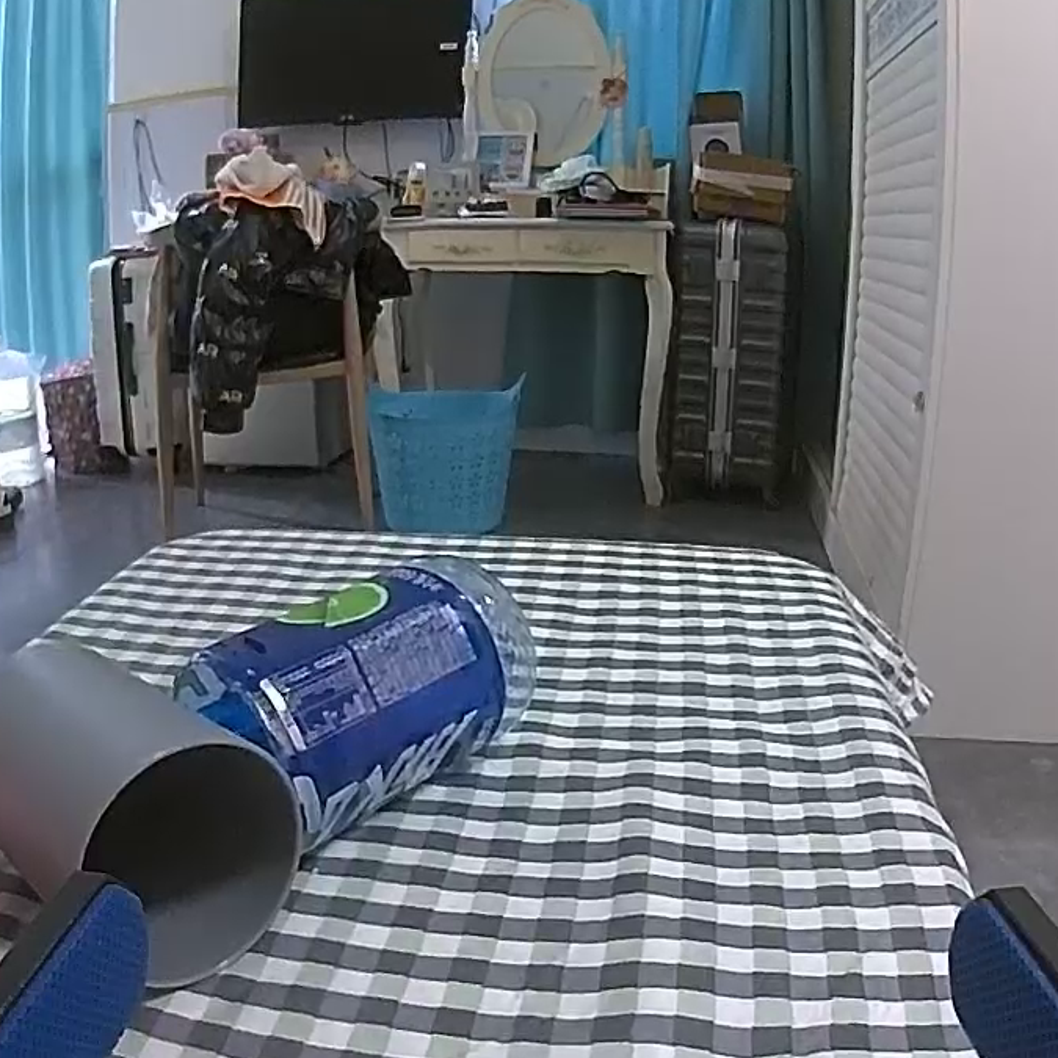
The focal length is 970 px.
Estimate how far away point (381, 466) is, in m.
2.08
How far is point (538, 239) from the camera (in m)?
2.24
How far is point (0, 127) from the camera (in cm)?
278.4
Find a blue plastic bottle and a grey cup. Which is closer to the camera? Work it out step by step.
Blue plastic bottle: at (365, 688), depth ~ 28.2 cm
Grey cup: at (79, 759), depth ~ 21.7 cm
Compare the depths: 21.7 < 28.2
Closer to the camera: grey cup
